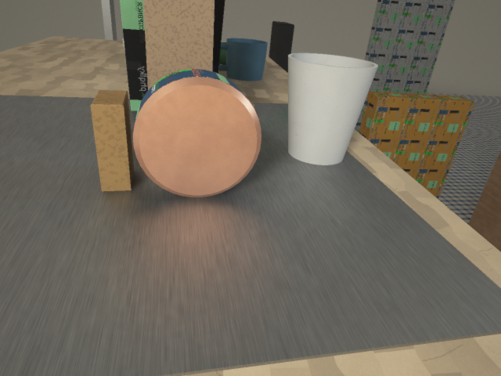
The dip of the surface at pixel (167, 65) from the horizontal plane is 90 degrees.
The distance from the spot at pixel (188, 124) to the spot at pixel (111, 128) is 5cm.
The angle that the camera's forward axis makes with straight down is 62 degrees.
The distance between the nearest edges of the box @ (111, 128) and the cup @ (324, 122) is 14cm.
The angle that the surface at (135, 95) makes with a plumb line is 17 degrees.
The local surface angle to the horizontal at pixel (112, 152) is 90 degrees.
